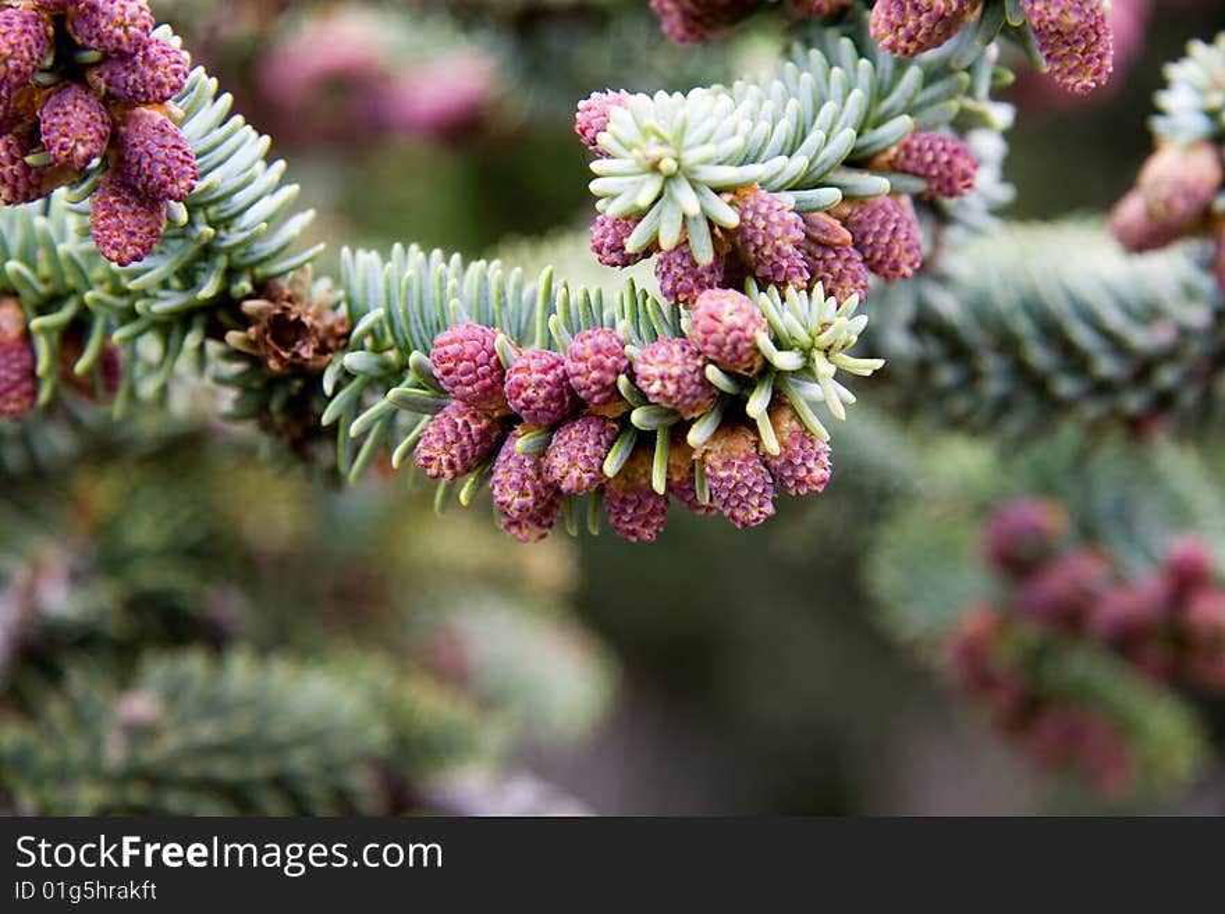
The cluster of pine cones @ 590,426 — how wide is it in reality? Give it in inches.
0.7 in
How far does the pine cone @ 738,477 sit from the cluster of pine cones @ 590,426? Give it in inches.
0.6 in
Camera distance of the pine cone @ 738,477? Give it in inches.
6.5 in
